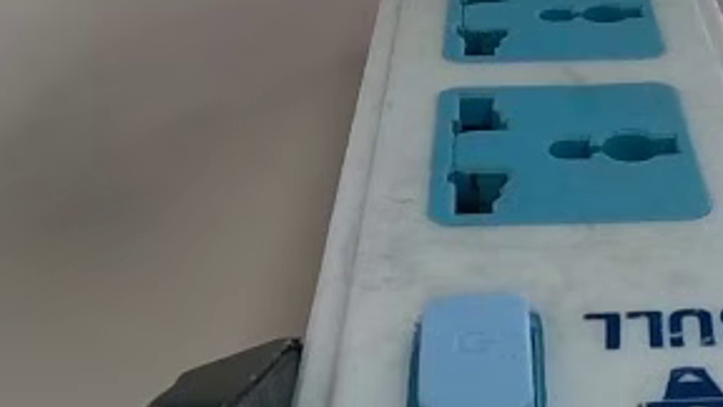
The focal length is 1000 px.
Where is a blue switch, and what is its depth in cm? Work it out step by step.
Pixel: (475, 373)
Opposite edges: (415, 373), (535, 373)
Span in the image = 535 - 415 = 120 px
Real span ≈ 1.1 cm
Depth = focal length × real span / span in the image = 1000 × 1.1 / 120 = 9.2 cm
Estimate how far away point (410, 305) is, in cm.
10.4
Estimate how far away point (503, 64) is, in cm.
14.7
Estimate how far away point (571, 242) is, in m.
0.112
